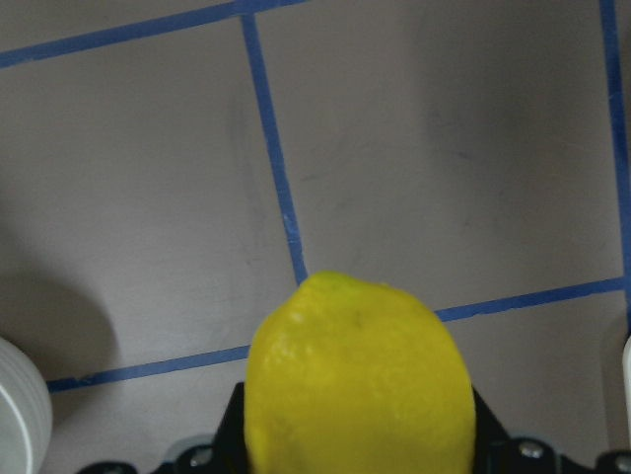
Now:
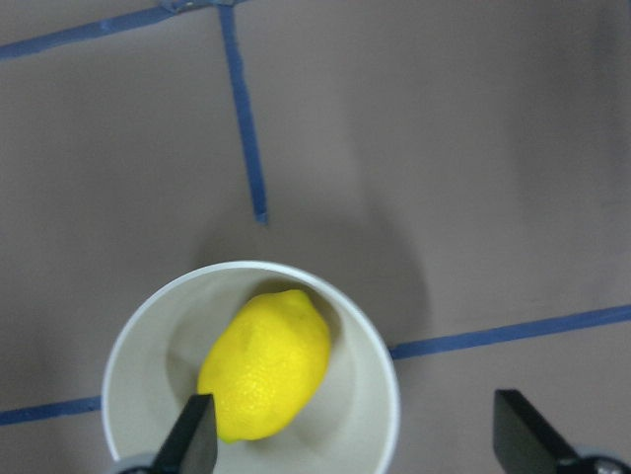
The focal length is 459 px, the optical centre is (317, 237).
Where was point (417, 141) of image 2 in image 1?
[89, 207]
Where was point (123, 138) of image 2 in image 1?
out of view
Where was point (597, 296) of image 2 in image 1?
[250, 333]
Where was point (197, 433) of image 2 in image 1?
on the gripper
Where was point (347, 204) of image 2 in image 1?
[37, 260]
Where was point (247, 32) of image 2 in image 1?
out of view
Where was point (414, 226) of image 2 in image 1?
[95, 278]
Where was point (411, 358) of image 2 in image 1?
[105, 383]
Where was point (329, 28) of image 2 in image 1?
[2, 109]
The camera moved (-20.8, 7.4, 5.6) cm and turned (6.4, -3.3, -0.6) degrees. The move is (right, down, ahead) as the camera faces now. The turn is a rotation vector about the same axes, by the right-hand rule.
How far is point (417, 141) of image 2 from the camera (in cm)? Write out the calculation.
In image 1: (89, 207)
Lens distortion: small
Without the rotation = (89, 207) rotated by (-6.4, 3.3, 0.6) degrees = (121, 256)
Disparity in x = 121 − 417 = -296 px
Pixels from centre = 121 − 317 = -196 px
Depth = (focal length × move right − pixels from centre × move ahead) / disparity = (459 × (-20.8) − (-196) × 5.6) / (-296) = (-9547.2 − (-1097.6)) / (-296) = -8449.6 / (-296) = 28.5 cm
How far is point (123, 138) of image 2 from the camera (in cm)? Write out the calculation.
In image 1: out of view, so can't triangulate
Estimated depth ≈ 29.7 cm
